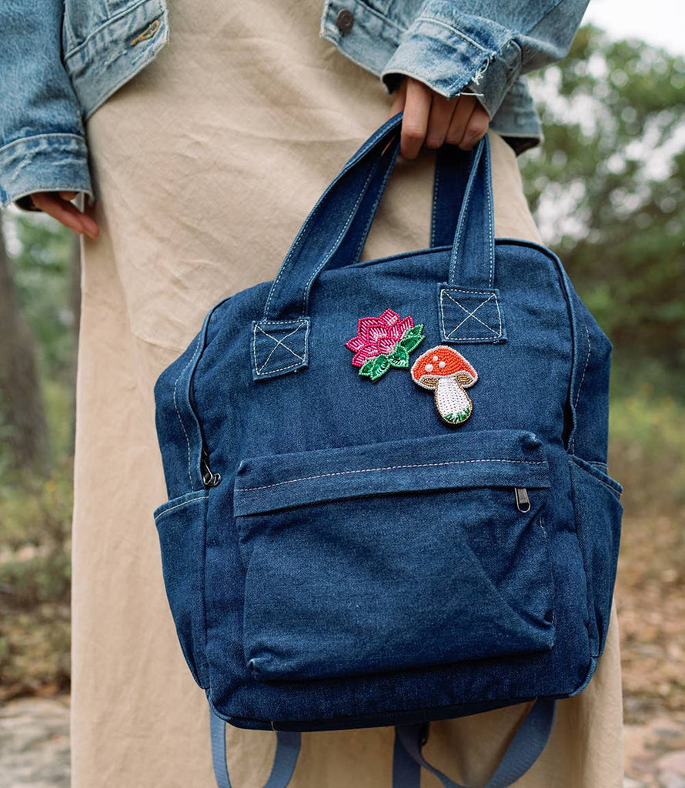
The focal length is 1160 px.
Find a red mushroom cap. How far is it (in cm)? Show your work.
Location: (442, 367)
Endpoints: (412, 366), (475, 369)
Span in the image = √((475 - 412)² + (369 - 366)²) = 63 px
Real span ≈ 4.8 cm
Distance = focal length × real span / span in the image = 1160 × 4.8 / 63 = 88.4 cm
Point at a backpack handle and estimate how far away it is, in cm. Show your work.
Location: (350, 235)
Endpoints: (253, 321), (489, 188)
Span in the image = √((489 - 253)² + (321 - 188)²) = 271 px
Real span ≈ 22.5 cm
Distance = focal length × real span / span in the image = 1160 × 22.5 / 271 = 96.3 cm
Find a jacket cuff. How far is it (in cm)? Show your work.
Location: (456, 55)
Endpoints: (399, 44), (519, 68)
Span in the image = √((519 - 399)² + (68 - 44)²) = 122 px
Real span ≈ 10.0 cm
Distance = focal length × real span / span in the image = 1160 × 10.0 / 122 = 95.1 cm
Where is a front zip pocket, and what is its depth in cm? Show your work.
Location: (394, 555)
Endpoints: (245, 579), (546, 532)
Span in the image = √((546 - 245)² + (579 - 532)²) = 305 px
Real span ≈ 22.4 cm
Distance = focal length × real span / span in the image = 1160 × 22.4 / 305 = 85.2 cm
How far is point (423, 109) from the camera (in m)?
0.969
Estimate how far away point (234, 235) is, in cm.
103.2
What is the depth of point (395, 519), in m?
0.855
